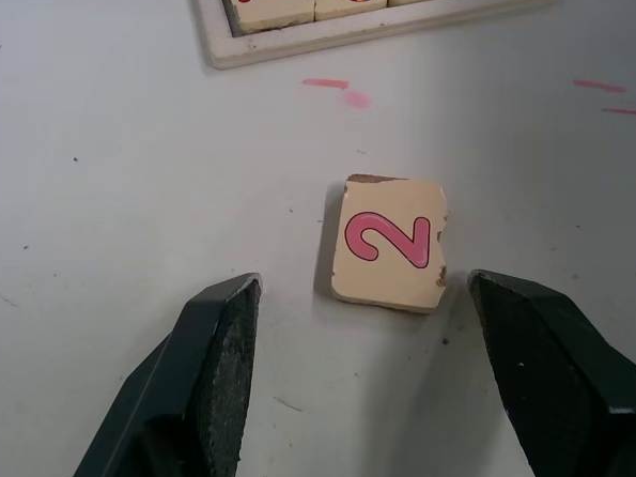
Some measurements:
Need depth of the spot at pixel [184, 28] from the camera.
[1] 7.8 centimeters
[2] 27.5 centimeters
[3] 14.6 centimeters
3
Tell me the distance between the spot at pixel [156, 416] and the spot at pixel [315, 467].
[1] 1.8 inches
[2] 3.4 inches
1
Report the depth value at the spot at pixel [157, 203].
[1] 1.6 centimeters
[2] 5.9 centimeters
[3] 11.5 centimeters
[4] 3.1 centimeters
3
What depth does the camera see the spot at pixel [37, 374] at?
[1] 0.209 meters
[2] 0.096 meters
2
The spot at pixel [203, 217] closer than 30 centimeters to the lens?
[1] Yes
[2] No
1
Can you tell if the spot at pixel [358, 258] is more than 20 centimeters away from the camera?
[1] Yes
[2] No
2
